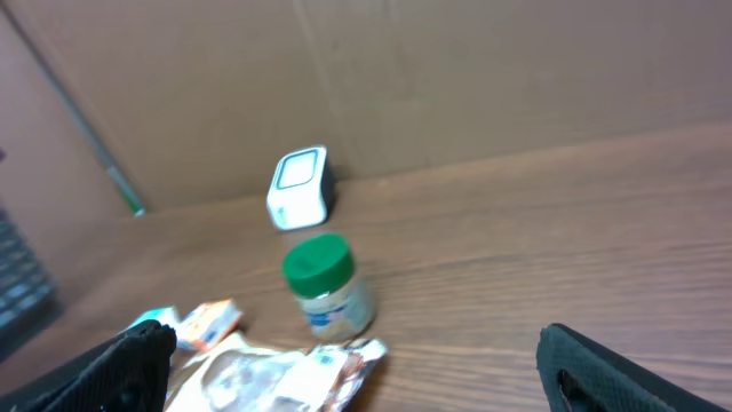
Question: how far between point (x=670, y=244) and point (x=267, y=129)
Report lengths in millimetres. Roughly is fine.
Answer: 638

Question: Point (x=515, y=205) — depth? Report lengths in millimetres. Roughly is fine.
Answer: 457

Question: Hey, which is nearer the camera, point (x=633, y=81) or point (x=395, y=284)?
Answer: point (x=395, y=284)

